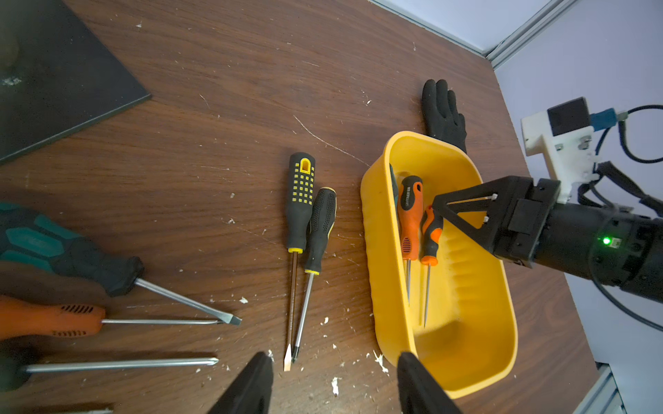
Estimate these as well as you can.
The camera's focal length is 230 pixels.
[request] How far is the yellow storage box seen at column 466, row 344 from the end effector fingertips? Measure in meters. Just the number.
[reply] 0.267
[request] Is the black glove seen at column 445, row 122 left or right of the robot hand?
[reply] right
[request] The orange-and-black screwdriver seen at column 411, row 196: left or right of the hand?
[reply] right
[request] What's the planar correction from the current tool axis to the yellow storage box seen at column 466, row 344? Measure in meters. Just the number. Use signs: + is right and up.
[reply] [0.165, -0.165]
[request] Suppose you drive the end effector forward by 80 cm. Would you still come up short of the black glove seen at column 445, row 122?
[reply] No
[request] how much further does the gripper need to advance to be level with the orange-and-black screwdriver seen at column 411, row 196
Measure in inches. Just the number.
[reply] 8.2
